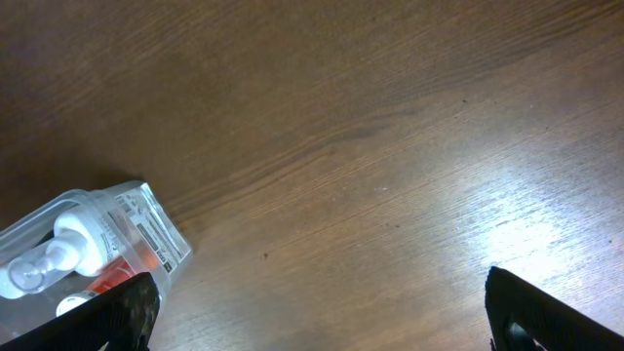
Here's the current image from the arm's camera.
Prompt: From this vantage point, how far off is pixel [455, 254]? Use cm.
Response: Approximately 35.4 cm

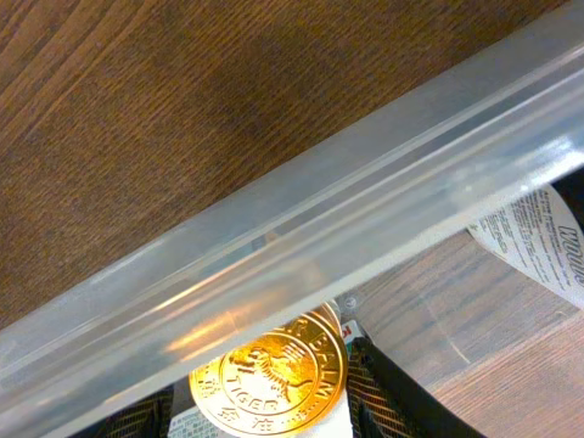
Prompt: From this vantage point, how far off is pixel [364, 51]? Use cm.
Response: Approximately 12.8 cm

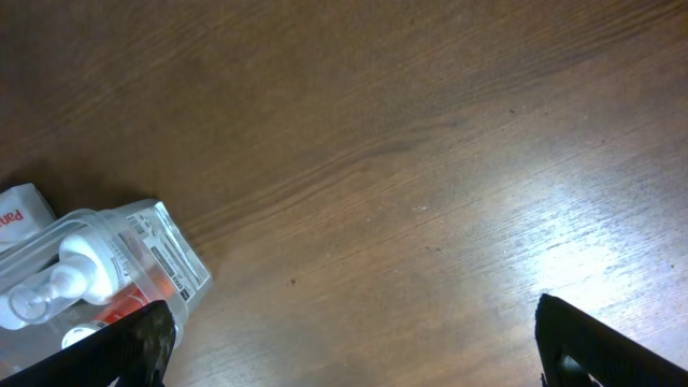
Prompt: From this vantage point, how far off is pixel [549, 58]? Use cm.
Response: Approximately 30.6 cm

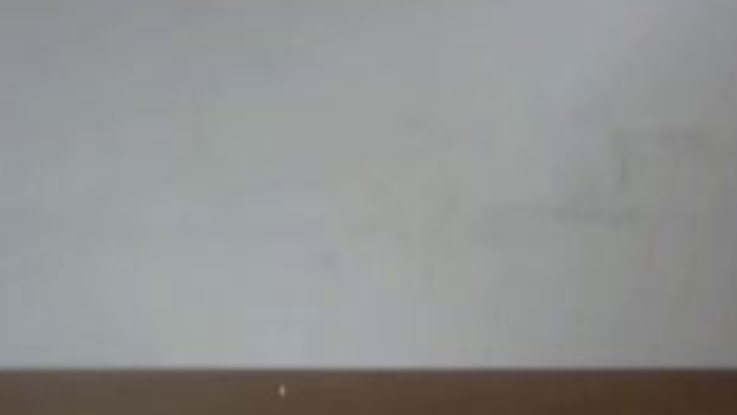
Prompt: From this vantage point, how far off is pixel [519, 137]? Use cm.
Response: Approximately 59.2 cm

